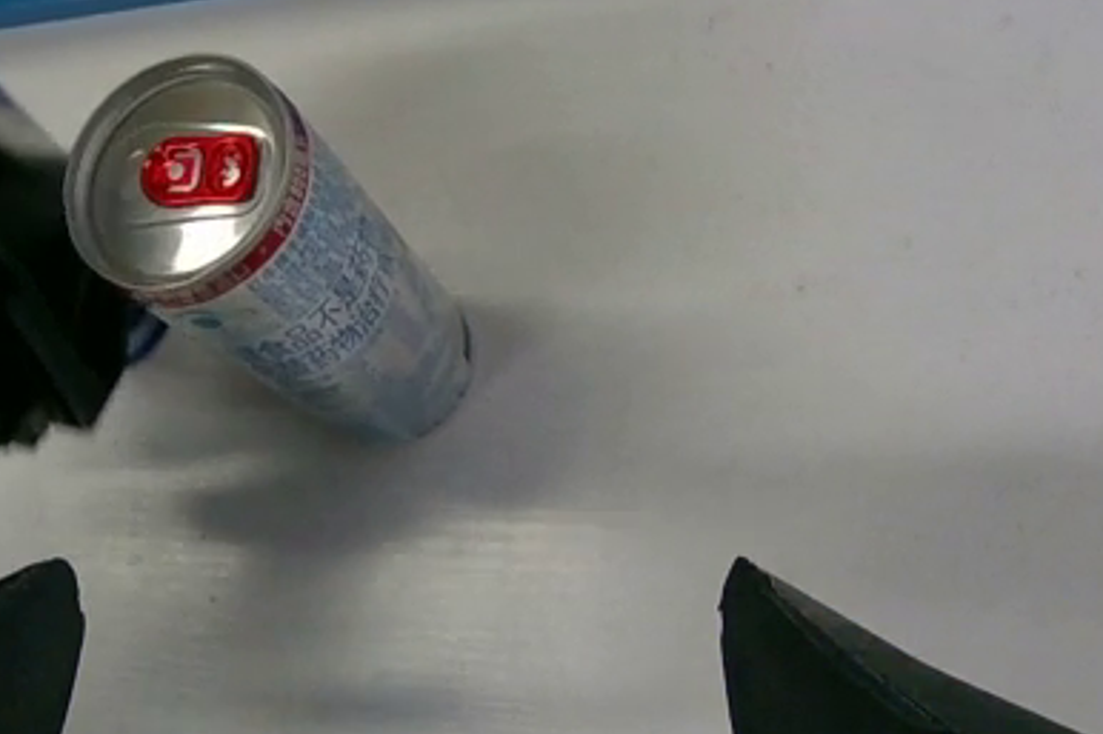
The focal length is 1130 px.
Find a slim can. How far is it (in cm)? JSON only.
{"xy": [212, 204], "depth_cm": 21.9}
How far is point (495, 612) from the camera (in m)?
0.32
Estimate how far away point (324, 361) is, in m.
0.26
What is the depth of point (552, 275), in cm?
33.6
